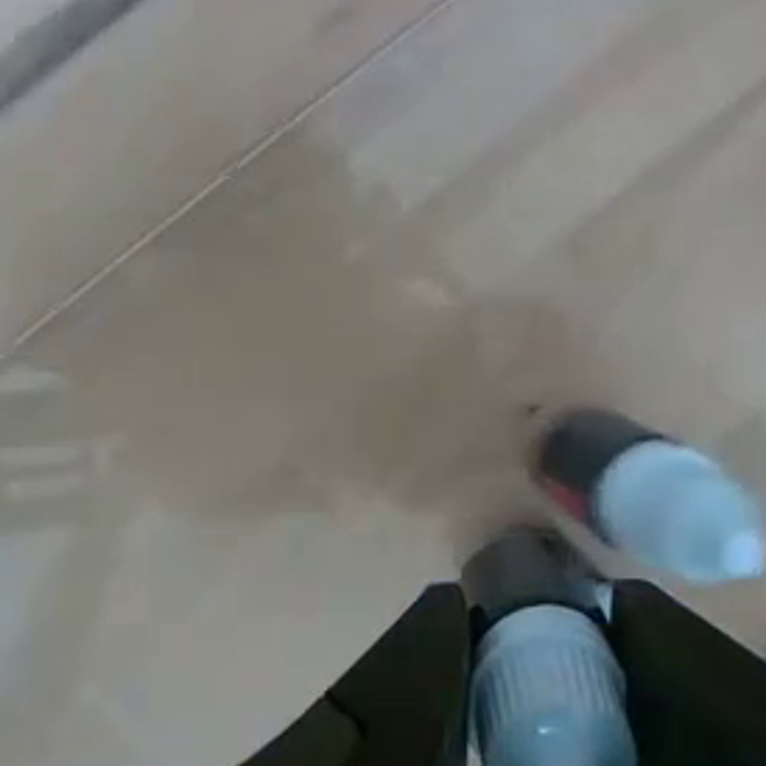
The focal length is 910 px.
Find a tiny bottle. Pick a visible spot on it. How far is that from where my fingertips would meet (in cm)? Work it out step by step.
Where the fingertips would meet: pixel (508, 624), depth ≈ 11.0 cm
Tiny bottle: pixel (624, 479), depth ≈ 12.9 cm
Ahead = object depth − fingertip depth = 12.9 − 11.0 = 1.9 cm
Right of the fingertips ≈ 1.8 cm
Down from the fingertips ≈ -1.7 cm
Straight-line distance = √(ahead² + right² + down²) = √(1.9² + 1.8² + (-1.7)²) = 3.1 cm
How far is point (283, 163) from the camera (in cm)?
13.8
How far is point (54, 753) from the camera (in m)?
0.156
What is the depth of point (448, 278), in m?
0.148
